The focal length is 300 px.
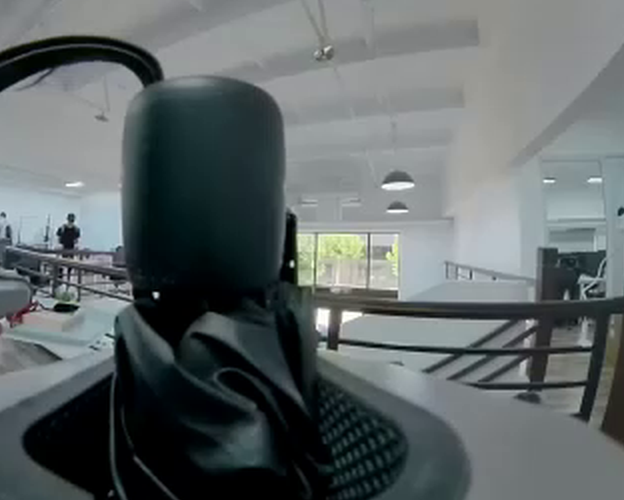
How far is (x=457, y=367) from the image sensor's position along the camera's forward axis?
9.011 feet

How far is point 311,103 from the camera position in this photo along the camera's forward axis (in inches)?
189.21

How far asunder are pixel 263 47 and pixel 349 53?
1092mm

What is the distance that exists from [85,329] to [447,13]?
4.258 meters

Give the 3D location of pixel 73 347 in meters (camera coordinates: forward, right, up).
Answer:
(1.104, -1.050, -0.502)

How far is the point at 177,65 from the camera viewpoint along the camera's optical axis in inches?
128.98

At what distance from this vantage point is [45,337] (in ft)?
3.611

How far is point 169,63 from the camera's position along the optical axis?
3.187 meters

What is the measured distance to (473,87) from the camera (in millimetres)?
3780

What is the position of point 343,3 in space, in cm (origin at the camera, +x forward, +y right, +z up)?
(249.6, 46.2, 241.7)

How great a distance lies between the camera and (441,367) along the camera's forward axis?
9.095 ft

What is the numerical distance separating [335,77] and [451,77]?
1.728 meters

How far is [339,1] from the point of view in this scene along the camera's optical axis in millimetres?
2453

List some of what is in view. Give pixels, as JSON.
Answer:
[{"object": "folded black umbrella", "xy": [201, 201]}]
